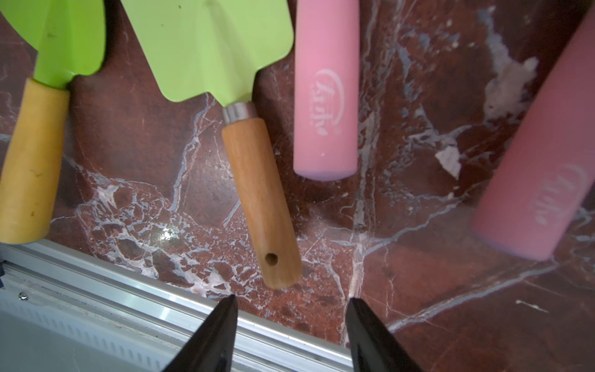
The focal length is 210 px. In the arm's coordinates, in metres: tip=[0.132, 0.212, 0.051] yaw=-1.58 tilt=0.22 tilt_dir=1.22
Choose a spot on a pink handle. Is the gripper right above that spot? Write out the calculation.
Pink handle: at (327, 96)
Where the gripper would land: (297, 281)
Gap right in the image: about 0.009 m
Gap up in the image: about 0.082 m
Image right, in the arm's axes = (cos(yaw), sin(yaw)) = (cos(-1.58), sin(-1.58)) = (-0.009, -1.000)
Image up, in the arm's axes = (-sin(yaw), cos(yaw)) = (1.000, -0.009)
Move = gap right * image right + gap up * image up = 0.009 * (-0.009, -1.000) + 0.082 * (1.000, -0.009) = (0.082, -0.010) m
Goal = tip + move = (0.132, 0.212) + (0.082, -0.010) = (0.214, 0.202) m
Distance to move = sqrt(0.082^2 + (-0.010)^2) = 0.083 m
Lined up (within 0.02 m)? 0.083 >= 0.02, so no
